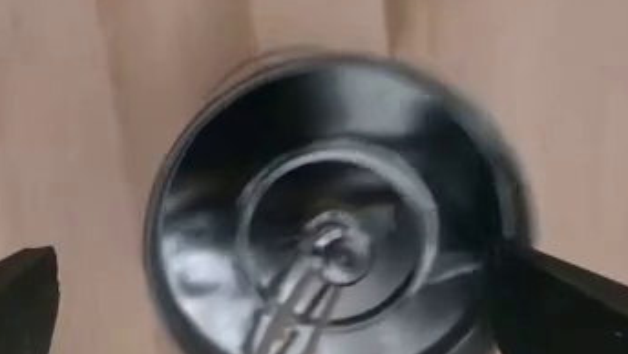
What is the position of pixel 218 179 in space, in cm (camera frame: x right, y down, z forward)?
(-1.9, 0.1, 11.4)

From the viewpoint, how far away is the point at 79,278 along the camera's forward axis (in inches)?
8.04

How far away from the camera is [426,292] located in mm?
123

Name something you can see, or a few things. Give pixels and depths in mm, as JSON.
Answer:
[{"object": "silvery holder", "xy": [325, 261], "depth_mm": 119}]

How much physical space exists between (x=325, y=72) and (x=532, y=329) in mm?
54

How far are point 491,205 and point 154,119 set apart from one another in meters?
0.118

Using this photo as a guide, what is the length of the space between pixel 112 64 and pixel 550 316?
150mm

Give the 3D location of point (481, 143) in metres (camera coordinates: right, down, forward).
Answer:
(0.031, -0.006, 0.117)

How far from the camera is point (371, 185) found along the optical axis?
0.116 meters

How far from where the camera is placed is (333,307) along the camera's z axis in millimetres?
122

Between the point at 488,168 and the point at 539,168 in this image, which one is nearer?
the point at 488,168

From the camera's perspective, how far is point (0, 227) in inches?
7.75

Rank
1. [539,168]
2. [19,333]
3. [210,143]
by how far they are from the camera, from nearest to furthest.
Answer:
[19,333], [210,143], [539,168]

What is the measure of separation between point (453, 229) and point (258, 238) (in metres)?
0.038

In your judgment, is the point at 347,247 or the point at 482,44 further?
the point at 482,44

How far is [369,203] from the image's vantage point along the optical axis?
117 millimetres

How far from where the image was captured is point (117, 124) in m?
0.193

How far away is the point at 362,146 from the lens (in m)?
0.114
